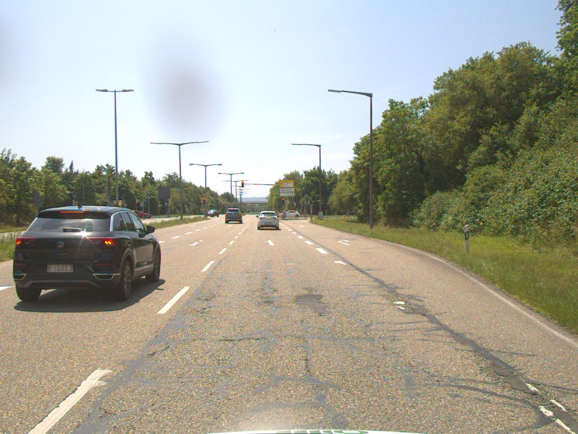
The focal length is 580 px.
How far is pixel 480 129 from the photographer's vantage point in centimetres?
3994

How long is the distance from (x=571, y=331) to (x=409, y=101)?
153ft

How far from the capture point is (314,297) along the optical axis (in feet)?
33.0

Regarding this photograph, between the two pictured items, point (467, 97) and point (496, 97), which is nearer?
point (496, 97)

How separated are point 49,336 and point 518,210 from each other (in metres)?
22.4

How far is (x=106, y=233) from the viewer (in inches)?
358

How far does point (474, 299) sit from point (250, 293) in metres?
3.87

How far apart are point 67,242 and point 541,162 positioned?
995 inches

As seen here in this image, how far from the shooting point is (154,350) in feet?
20.8

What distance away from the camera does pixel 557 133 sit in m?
30.5

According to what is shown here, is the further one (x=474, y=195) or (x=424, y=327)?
(x=474, y=195)

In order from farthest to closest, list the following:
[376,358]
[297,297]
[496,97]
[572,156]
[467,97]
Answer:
1. [467,97]
2. [496,97]
3. [572,156]
4. [297,297]
5. [376,358]

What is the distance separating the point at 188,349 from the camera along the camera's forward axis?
21.0 feet

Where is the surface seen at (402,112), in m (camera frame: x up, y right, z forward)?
(8.49, 9.72, 49.82)

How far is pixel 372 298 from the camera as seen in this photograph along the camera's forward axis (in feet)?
33.2

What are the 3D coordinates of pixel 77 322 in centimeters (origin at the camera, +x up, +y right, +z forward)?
(-133, -282, 779)

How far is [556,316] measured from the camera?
8.14 m

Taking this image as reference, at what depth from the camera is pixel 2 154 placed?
67.5m

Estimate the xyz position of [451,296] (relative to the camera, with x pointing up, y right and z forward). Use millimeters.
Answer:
(-1337, 2867, 10318)

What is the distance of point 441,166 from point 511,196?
18988 mm

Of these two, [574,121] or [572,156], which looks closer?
[572,156]

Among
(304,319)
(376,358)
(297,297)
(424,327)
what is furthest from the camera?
(297,297)

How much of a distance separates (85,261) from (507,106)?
34.1 metres
